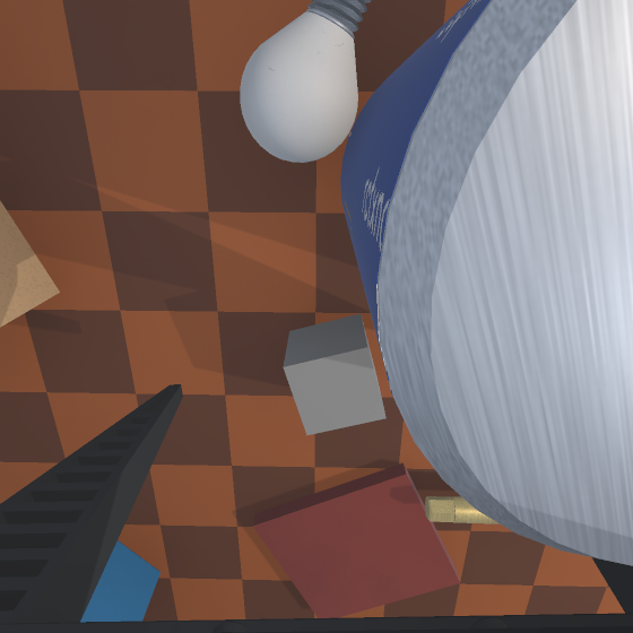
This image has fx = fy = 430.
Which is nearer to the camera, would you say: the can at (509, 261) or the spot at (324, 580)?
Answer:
the can at (509, 261)
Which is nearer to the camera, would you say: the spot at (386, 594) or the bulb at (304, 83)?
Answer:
the bulb at (304, 83)
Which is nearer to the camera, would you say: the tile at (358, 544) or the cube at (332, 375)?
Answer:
the cube
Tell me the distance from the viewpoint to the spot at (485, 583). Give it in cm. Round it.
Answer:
21 centimetres
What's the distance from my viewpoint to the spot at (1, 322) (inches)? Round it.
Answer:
5 inches
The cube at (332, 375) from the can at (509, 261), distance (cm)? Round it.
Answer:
10 centimetres
